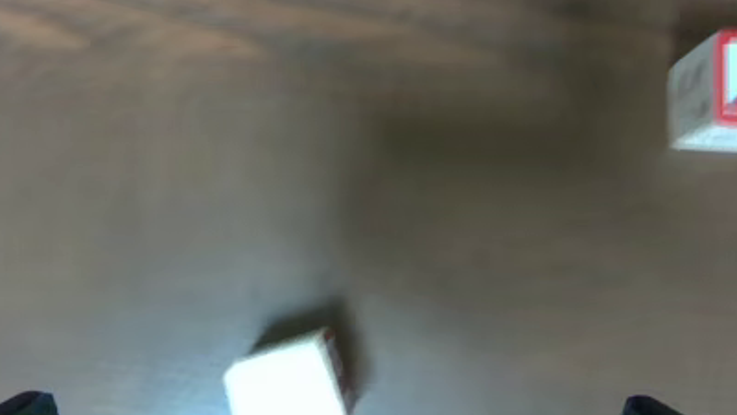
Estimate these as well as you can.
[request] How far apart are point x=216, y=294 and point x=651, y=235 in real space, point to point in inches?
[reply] 6.1
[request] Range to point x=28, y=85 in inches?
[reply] 8.9
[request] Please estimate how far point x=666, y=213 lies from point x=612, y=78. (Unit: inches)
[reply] 2.0
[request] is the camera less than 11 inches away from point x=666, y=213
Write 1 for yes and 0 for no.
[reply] 1
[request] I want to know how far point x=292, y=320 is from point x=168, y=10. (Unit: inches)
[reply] 5.0
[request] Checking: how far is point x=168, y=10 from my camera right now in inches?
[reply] 8.9
